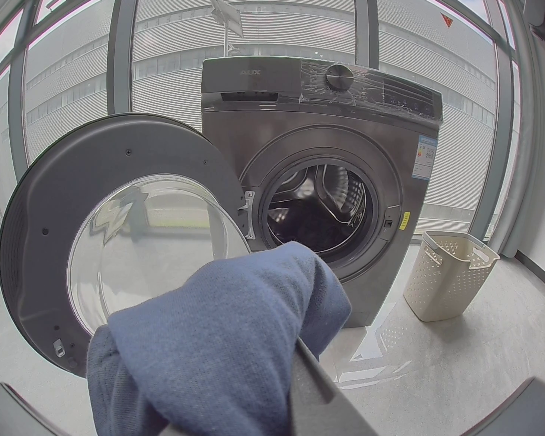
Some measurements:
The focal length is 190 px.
Measure point (426, 345) to point (165, 175), straight line.
A) 598 mm
B) 1018 mm
-> B
Looking at this photo, what's the depth of point (165, 175)?
A) 244 mm
B) 114 mm
-> A
which one closer to camera, point (174, 68) or point (426, 345)?
A) point (426, 345)
B) point (174, 68)
-> A
